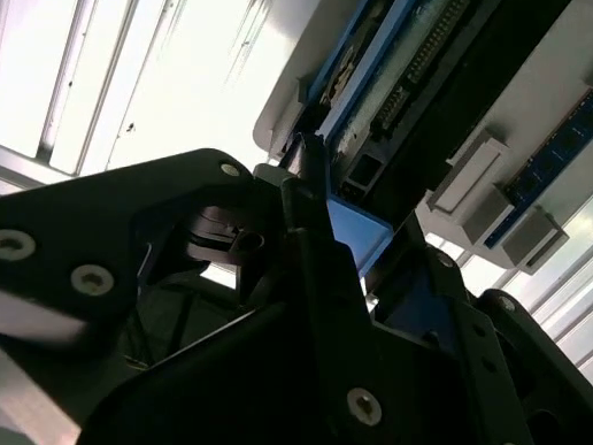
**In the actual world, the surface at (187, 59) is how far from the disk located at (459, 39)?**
The 3D distance between the surface at (187, 59) and the disk located at (459, 39) comes to 190 millimetres.

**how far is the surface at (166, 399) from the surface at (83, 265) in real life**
A string stretched from the surface at (83, 265) to the surface at (166, 399) would measure 23 millimetres.

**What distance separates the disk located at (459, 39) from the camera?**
The disk located at (459, 39) has a depth from the camera of 98 millimetres.

